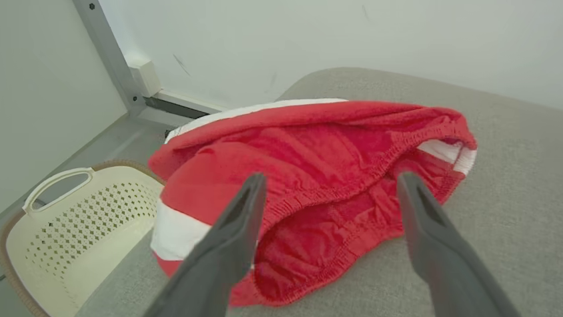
Between the garment at column 328, row 173 and pixel column 233, row 85, what's closest to the camera?
=> Should be the garment at column 328, row 173.
Which is the more faraway one, pixel column 285, row 48 or pixel column 528, row 246?
=> Pixel column 285, row 48 is the more distant one.
In the actual world, pixel column 528, row 246 is how far from the garment at column 328, row 173? Answer in inches.
=> About 6.2 inches.
Pick the nearer of pixel column 514, row 245 and pixel column 20, row 21.
=> Pixel column 514, row 245 is closest.
Camera distance of pixel column 223, row 95? Answer in inches.
=> Roughly 31.0 inches from the viewpoint.
Calculate the distance from pixel column 20, row 21 to pixel column 285, row 48. Answer in inches.
=> It's about 19.2 inches.
Please tell me the depth of pixel column 22, row 133 as seen from the camera. Answer in inches.
=> I'd say 27.7 inches.
